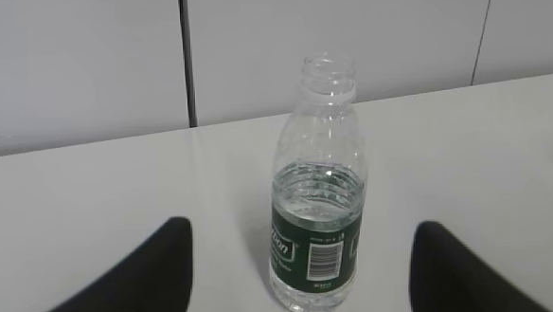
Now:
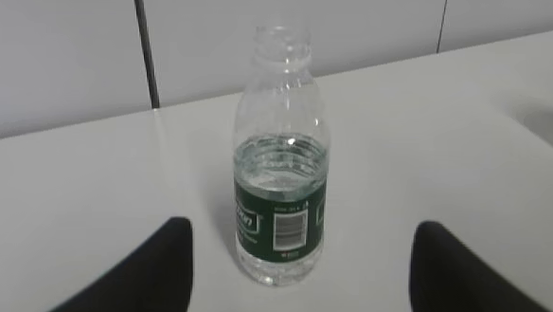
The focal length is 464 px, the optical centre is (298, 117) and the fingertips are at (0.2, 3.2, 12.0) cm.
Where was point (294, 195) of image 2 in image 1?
[331, 226]
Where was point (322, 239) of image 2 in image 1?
[354, 273]
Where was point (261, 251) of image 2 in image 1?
[294, 280]
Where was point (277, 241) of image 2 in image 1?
[311, 271]
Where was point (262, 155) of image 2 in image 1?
[299, 182]
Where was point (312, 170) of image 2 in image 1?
[346, 201]
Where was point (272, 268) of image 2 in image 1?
[302, 297]
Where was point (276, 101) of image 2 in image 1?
[319, 132]
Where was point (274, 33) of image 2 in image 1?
[320, 66]
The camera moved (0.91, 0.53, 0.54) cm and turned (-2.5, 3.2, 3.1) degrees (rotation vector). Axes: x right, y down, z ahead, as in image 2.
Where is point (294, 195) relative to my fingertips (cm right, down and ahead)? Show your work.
Same point in image 1: (331, 226)
Lens distortion: small
Without the rotation = (331, 226) rotated by (2.5, -3.2, -3.1) degrees = (310, 203)
Disparity in x = 310 - 294 = 16 px
Pixels from centre = 310 - 298 = 12 px
Depth = (focal length × move right - pixels from centre × move ahead) / disparity = (464 × 0.91 - 12 × 0.54) / 16 = (422.24 - 6.48) / 16 = 415.76 / 16 = 26.0 cm
Right of the camera = (x - centre x) × depth / focal length = (294 - 298) × 26.0 / 464 = -0.2 cm
Down from the camera = (y - centre y) × depth / focal length = (195 - 117) × 26.0 / 464 = 4.4 cm
Offset = (right, down, depth) - fingertips = (-0.2, 4.4, 26.0) - (0.2, 3.2, 12.0) = (-0.4, 1.2, 14.0) cm
Between the fingers? no
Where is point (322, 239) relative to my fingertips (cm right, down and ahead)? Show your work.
Same point in image 1: (354, 273)
Lens distortion: small
Without the rotation = (354, 273) rotated by (2.5, -3.2, -3.1) degrees = (335, 248)
Disparity in x = 335 - 322 = 13 px
Pixels from centre = 335 - 298 = 37 px
Depth = (focal length × move right - pixels from centre × move ahead) / disparity = (464 × 0.91 - 37 × 0.54) / 13 = (422.24 - 19.98) / 13 = 402.26 / 13 = 30.9 cm
Right of the camera = (x - centre x) × depth / focal length = (322 - 298) × 30.9 / 464 = 1.6 cm
Down from the camera = (y - centre y) × depth / focal length = (239 - 117) × 30.9 / 464 = 8.1 cm
Offset = (right, down, depth) - fingertips = (1.6, 8.1, 30.9) - (0.2, 3.2, 12.0) = (1.4, 4.9, 18.9) cm
Between the fingers? no
